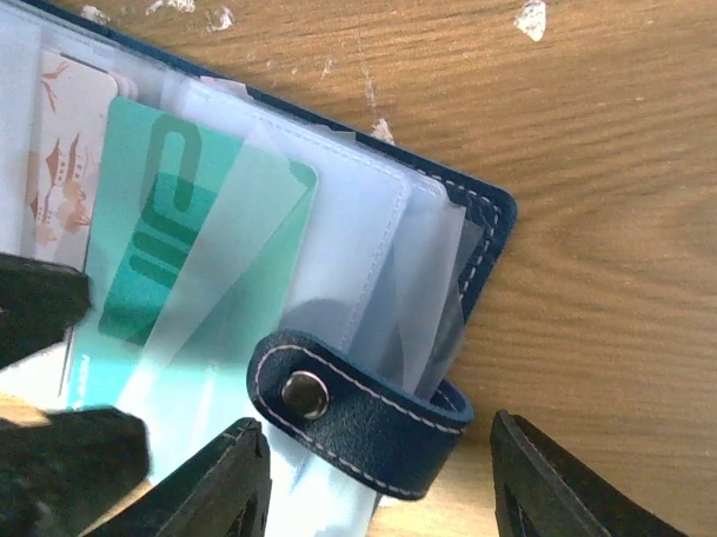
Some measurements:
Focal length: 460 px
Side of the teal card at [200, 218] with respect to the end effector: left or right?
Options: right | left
left
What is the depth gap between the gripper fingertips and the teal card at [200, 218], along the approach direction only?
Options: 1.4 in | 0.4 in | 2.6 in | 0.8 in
0.8 in
